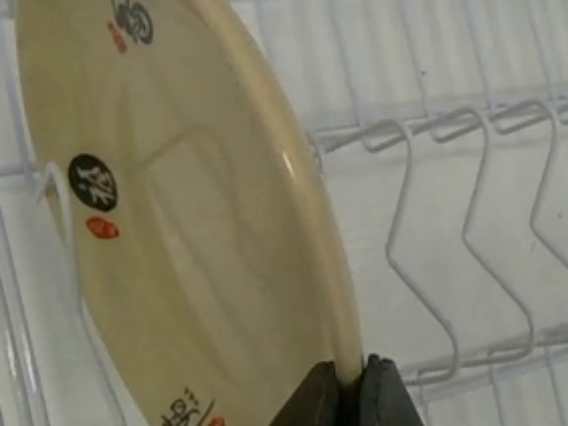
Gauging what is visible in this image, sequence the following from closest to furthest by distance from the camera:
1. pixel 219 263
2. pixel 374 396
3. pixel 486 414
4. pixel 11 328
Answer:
1. pixel 374 396
2. pixel 219 263
3. pixel 11 328
4. pixel 486 414

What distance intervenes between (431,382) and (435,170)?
0.09 metres

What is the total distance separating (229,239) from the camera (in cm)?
18.9

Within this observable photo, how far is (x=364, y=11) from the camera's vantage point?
0.34m

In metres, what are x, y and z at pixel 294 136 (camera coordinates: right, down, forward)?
(0.002, -0.012, 0.133)

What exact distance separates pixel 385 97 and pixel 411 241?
0.06m

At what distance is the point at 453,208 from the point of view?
338mm

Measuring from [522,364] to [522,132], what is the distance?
0.343ft

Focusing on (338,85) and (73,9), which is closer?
(73,9)

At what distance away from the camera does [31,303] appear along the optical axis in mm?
287

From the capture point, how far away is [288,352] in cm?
17.5

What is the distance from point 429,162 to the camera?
0.34 meters

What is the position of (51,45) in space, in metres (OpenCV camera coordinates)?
(-0.057, -0.042, 0.212)

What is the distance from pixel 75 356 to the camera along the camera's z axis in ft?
0.94

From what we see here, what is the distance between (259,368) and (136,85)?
2.86 inches

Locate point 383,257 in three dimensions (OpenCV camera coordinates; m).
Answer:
(0.041, 0.018, 0.325)

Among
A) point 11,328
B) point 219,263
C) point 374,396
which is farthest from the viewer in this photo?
point 11,328

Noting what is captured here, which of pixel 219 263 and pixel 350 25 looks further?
pixel 350 25

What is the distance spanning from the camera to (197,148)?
187 mm

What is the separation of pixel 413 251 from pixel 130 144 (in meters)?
0.15

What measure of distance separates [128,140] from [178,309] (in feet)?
0.15

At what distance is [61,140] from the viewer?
230mm

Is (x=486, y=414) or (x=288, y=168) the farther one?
(x=486, y=414)
